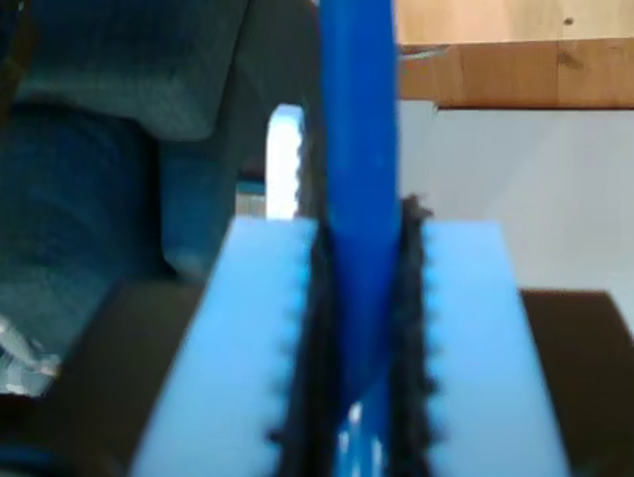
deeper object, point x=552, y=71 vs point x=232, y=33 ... point x=552, y=71
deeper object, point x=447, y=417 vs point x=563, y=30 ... point x=563, y=30
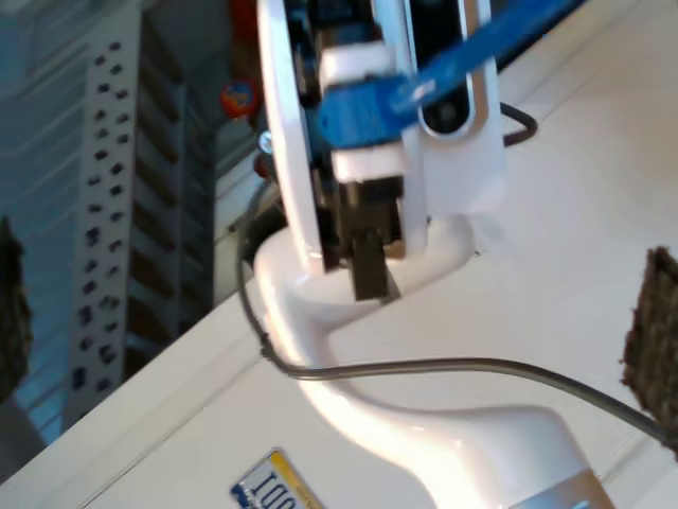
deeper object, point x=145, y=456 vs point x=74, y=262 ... point x=74, y=262
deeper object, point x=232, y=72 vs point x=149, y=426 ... point x=232, y=72
